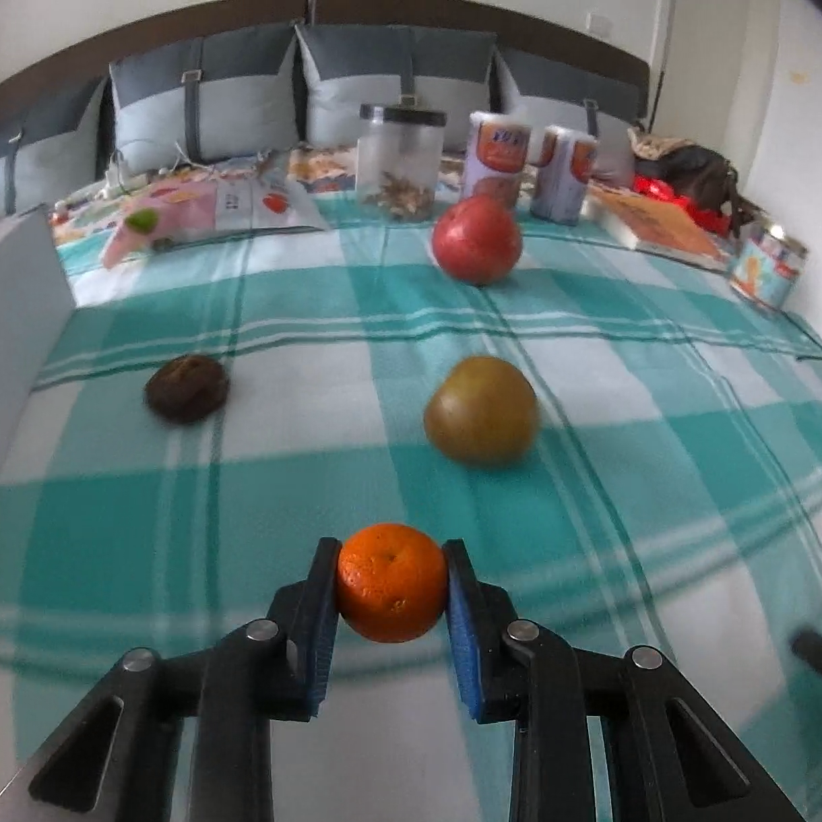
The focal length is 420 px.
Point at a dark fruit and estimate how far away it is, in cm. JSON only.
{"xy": [187, 397], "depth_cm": 17.9}
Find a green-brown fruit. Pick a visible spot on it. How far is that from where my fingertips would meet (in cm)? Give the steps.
Where the fingertips would meet: pixel (387, 552), depth ≈ 13.1 cm
Green-brown fruit: pixel (481, 412), depth ≈ 15.5 cm
Ahead = object depth - fingertip depth = 15.5 - 13.1 = 2.4 cm
Right of the fingertips ≈ 3.5 cm
Down from the fingertips ≈ -4.7 cm
Total distance = √(ahead² + right² + down²) = √(2.4² + 3.5² + (-4.7)²) = 6.3 cm
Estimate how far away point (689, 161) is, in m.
0.842
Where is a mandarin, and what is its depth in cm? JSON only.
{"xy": [391, 583], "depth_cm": 9.8}
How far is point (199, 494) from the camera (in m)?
0.165
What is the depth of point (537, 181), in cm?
39.7
